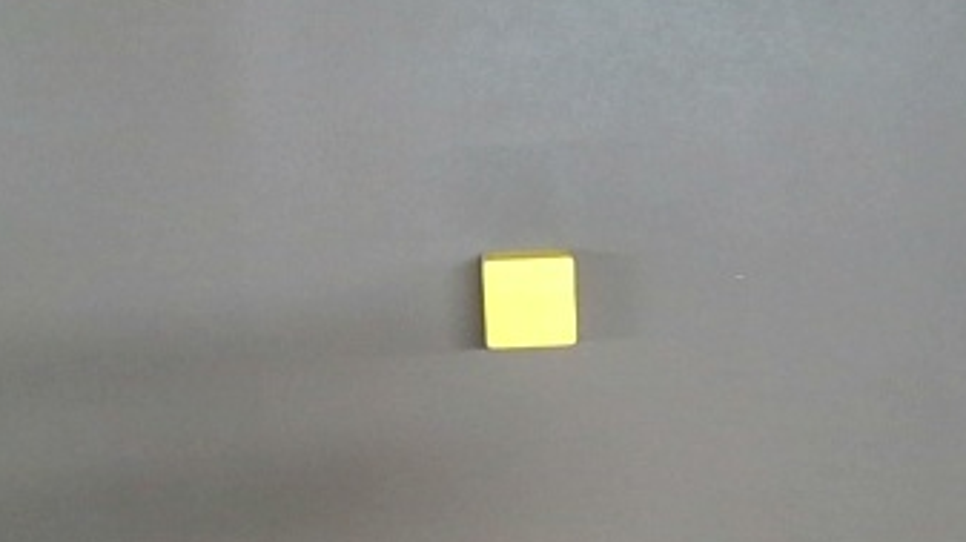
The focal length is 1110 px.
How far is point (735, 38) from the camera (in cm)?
64.9
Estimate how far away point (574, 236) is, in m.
0.66
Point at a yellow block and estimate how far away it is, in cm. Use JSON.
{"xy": [528, 299], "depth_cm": 62.2}
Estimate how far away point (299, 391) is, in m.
0.67
